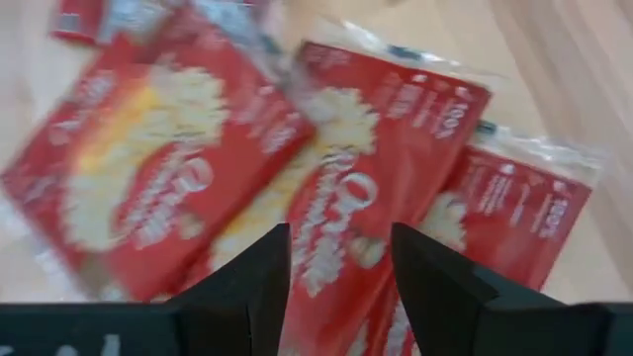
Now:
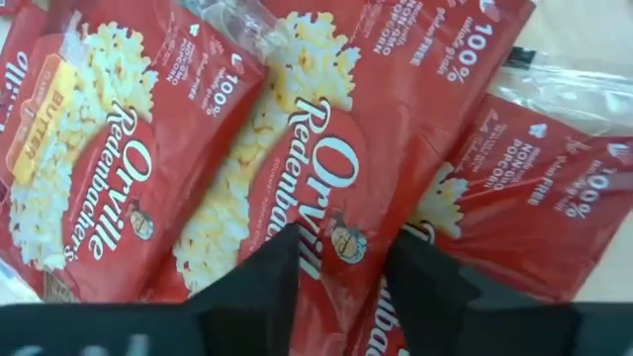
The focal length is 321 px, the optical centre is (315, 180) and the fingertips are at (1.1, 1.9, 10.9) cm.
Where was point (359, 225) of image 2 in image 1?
[375, 236]
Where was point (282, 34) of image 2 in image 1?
[322, 102]
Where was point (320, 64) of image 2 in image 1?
[349, 123]
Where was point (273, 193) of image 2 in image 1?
[303, 214]
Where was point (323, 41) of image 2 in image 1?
[352, 108]
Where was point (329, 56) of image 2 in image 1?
[356, 118]
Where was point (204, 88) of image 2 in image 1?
[264, 131]
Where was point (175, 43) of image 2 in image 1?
[248, 94]
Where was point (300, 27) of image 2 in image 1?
[334, 98]
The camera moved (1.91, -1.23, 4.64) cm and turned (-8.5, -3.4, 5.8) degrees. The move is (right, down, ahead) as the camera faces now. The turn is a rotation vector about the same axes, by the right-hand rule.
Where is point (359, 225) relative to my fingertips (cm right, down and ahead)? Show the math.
In image 1: (375, 236)
Lens distortion: small
With the camera's turn undone = (375, 236) rotated by (8.5, 3.4, -5.8) degrees = (397, 181)
Shift in y = 181 - 225 = -44 px
Pixels from centre = 181 - 180 = 1 px
Depth = (focal length * move down - pixels from centre * move ahead) / shift = (321 * (-1.23) - 1 * 4.64) / (-44) = (-394.83 - 4.64) / (-44) = -399.47 / (-44) = 9.1 cm
Right of the camera = (x - centre x) * depth / focal length = (359 - 315) * 9.1 / 321 = 1.2 cm
Down from the camera = (y - centre y) * depth / focal length = (225 - 180) * 9.1 / 321 = 1.3 cm
From the fingertips = (right, down, depth) - fingertips = (1.2, 1.3, 9.1) - (1.1, 1.9, 10.9) = (0.1, -0.6, -1.8) cm
If I closed now, would that point be between the fingertips? maybe
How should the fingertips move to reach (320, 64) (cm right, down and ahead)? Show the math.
In image 1: (349, 123)
Lens distortion: small
With the camera's turn undone = (349, 123) rotated by (8.5, 3.4, -5.8) degrees = (361, 67)
Shift in x = 361 - 320 = 41 px
Pixels from centre = 361 - 315 = 46 px
Depth = (focal length * move right - pixels from centre * move ahead) / shift = (321 * 1.91 - 46 * 4.64) / 41 = (613.11 - 213.44) / 41 = 399.67 / 41 = 9.7 cm
Right of the camera = (x - centre x) * depth / focal length = (320 - 315) * 9.7 / 321 = 0.2 cm
Down from the camera = (y - centre y) * depth / focal length = (64 - 180) * 9.7 / 321 = -3.5 cm
From the fingertips = (right, down, depth) - fingertips = (0.2, -3.5, 9.7) - (1.1, 1.9, 10.9) = (-0.9, -5.4, -1.2) cm
If I closed now, would that point be between the fingertips? no
